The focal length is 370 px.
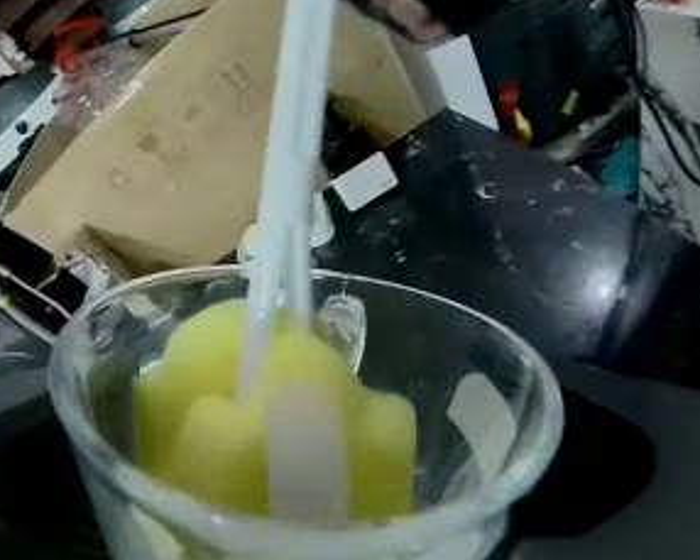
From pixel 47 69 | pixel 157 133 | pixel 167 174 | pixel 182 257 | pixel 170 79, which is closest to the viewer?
pixel 170 79

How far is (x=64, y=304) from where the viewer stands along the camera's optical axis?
2.193 feet

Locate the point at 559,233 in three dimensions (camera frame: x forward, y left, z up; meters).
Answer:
(0.294, -0.174, 0.032)

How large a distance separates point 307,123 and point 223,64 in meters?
0.314

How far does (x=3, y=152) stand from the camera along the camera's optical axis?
909 millimetres

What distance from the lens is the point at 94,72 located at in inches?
20.52

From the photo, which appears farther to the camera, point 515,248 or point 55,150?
point 55,150

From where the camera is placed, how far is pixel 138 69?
519 millimetres

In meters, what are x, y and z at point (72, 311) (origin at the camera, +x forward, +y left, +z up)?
(0.684, 0.591, -0.099)

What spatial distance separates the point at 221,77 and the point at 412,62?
1.637 feet

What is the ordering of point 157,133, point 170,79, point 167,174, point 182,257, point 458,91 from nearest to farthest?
point 170,79 → point 157,133 → point 167,174 → point 182,257 → point 458,91

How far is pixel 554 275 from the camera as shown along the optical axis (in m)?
0.279

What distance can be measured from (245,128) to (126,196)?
0.166 m

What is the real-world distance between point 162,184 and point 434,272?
309 millimetres

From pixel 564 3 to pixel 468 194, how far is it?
69.2cm

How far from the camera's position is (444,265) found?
0.336 meters

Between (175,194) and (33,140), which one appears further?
(33,140)

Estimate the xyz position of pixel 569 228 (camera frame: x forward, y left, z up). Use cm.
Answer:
(29.3, -18.3, 3.5)

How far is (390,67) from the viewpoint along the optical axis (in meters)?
0.383

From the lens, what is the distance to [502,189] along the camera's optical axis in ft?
1.139

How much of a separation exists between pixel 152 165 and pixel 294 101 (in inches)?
14.39

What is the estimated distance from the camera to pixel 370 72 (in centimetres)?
37.7

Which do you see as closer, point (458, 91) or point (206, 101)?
point (206, 101)
